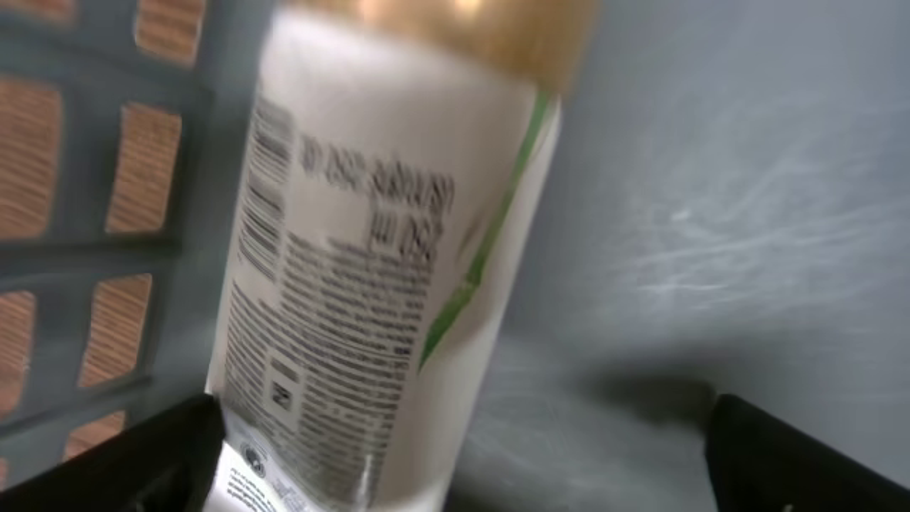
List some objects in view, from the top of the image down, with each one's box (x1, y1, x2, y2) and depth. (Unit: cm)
- white bottle: [210, 0, 593, 511], 6.6 cm
- gray plastic basket: [0, 0, 272, 486], 8.4 cm

